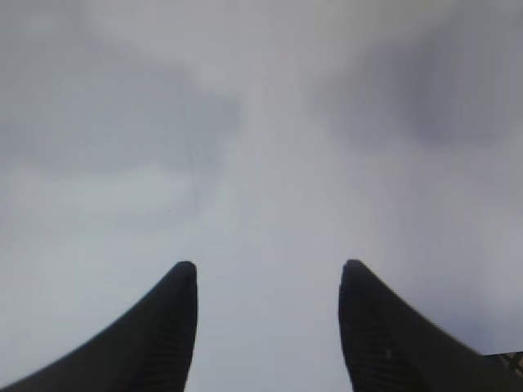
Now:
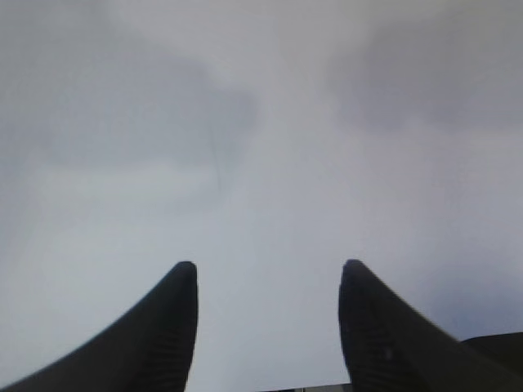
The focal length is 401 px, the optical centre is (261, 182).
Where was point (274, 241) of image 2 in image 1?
[245, 261]
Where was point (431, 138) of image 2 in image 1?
[397, 161]
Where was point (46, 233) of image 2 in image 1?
[12, 254]
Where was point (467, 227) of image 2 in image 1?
[431, 247]
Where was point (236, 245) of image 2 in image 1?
[207, 265]
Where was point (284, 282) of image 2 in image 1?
[255, 303]
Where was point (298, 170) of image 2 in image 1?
[270, 191]
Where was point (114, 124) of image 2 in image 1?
[86, 143]
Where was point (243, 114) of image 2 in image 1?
[215, 136]
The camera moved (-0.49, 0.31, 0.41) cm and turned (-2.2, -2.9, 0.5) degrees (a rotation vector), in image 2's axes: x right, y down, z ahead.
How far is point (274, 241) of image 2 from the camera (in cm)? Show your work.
Match in image 1: (245, 261)
Lens distortion: small
With the camera's turn undone = (245, 261) rotated by (2.2, 2.9, -0.5) degrees = (266, 245)
Disparity in x = 266 - 274 = -8 px, too small to triangulate
Depth by eye ≈ 26.3 cm
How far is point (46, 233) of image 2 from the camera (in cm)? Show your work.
Match in image 1: (12, 254)
Lens distortion: small
With the camera's turn undone = (12, 254) rotated by (2.2, 2.9, -0.5) degrees = (41, 238)
Disparity in x = 41 - 46 = -5 px, too small to triangulate
Depth by eye ≈ 25.7 cm
